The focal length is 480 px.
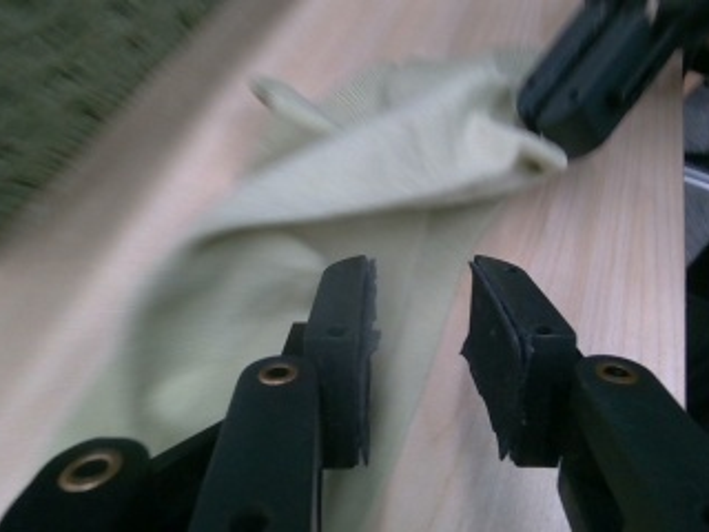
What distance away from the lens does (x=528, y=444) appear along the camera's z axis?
72mm

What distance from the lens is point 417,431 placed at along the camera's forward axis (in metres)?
0.124

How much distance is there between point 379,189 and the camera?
0.123 metres

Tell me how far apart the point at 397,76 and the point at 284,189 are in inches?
3.60

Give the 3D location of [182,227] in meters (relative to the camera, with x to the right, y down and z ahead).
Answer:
(-0.051, -0.012, 0.146)

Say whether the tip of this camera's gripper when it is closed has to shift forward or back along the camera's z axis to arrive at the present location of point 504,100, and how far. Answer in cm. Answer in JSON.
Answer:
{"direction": "forward", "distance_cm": 3.0}

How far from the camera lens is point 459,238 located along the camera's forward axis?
154 millimetres

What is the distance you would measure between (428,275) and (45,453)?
0.348 ft

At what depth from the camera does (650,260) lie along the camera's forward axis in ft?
0.534

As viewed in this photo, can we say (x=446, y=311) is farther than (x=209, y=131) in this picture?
No

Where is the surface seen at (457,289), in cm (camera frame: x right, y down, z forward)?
(3.1, 0.7, 14.2)

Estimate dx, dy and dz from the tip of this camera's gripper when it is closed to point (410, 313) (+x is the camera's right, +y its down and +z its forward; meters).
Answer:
(0.002, 0.006, 0.028)

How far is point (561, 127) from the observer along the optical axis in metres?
0.131

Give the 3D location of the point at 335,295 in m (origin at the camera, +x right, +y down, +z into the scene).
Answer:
(-0.003, 0.005, 0.082)

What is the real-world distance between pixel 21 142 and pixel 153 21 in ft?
0.205

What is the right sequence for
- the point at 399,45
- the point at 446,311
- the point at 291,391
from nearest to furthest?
the point at 291,391, the point at 446,311, the point at 399,45

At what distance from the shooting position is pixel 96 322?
0.129 m

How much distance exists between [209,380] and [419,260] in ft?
0.229

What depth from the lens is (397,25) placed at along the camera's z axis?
0.684 feet

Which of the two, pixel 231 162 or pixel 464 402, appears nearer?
pixel 464 402

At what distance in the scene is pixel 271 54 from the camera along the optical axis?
0.189 m

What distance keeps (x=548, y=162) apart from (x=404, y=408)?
7.9 centimetres

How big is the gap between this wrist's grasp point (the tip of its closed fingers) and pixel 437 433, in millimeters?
39

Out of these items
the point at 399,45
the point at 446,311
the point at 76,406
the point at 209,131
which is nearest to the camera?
the point at 76,406

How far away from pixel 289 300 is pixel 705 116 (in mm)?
1453

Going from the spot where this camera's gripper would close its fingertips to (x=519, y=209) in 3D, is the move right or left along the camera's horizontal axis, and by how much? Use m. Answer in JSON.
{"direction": "right", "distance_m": 0.043}
